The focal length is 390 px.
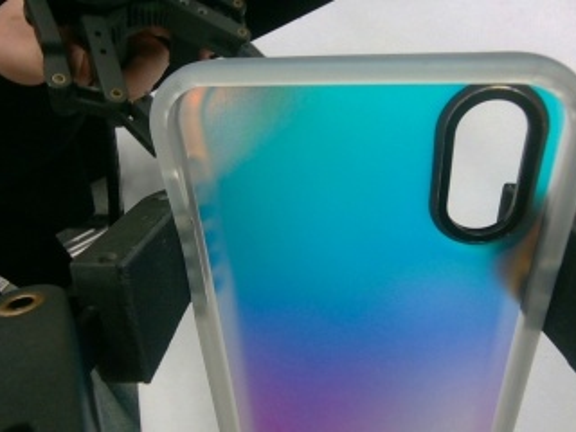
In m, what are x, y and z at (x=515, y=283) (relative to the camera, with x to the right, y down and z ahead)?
(0.045, 0.013, 0.074)

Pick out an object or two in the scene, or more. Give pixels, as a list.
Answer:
- translucent iridescent blue-to-purple phone case (362, 261)

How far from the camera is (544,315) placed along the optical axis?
75mm

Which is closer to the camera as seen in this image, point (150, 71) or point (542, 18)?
point (150, 71)

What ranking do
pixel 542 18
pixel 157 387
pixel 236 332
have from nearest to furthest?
1. pixel 236 332
2. pixel 157 387
3. pixel 542 18

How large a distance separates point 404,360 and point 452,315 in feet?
0.05

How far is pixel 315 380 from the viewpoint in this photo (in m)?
0.09

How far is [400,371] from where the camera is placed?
87 millimetres

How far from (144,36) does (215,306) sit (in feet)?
0.64

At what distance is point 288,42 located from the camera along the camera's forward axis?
1.462ft

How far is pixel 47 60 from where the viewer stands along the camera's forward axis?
174 millimetres

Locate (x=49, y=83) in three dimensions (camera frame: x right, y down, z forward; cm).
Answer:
(-9.9, -5.5, 17.1)

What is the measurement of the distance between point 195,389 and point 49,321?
0.21m

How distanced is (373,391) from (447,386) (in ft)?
0.06

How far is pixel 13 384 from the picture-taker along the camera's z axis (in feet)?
0.17

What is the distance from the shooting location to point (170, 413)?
0.817 ft

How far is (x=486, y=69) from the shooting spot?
0.06 metres

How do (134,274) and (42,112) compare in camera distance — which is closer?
(134,274)
